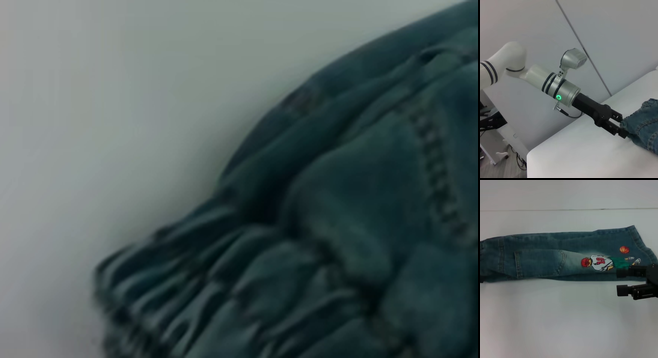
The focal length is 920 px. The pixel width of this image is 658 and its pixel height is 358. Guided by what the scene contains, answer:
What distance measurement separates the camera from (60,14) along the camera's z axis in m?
0.30

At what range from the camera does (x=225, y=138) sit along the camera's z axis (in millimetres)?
283

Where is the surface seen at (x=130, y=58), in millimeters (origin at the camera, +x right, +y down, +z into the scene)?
(-35, -39, 296)

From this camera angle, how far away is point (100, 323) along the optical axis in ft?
0.79

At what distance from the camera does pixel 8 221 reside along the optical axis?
0.26 metres

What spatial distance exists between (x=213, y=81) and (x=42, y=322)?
0.324 feet

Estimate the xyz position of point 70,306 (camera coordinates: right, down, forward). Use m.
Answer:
(-0.045, 0.034, 0.243)

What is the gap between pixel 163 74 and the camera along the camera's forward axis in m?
0.29

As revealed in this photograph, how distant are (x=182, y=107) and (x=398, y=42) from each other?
0.07 metres

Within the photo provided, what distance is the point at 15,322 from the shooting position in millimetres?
238

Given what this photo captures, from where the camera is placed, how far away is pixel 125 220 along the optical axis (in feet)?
0.86

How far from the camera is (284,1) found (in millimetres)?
322

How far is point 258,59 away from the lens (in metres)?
0.30

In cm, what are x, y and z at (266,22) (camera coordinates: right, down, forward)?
(0.9, -5.4, 31.5)

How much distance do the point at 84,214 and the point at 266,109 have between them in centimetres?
6.9

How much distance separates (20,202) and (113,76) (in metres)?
0.06
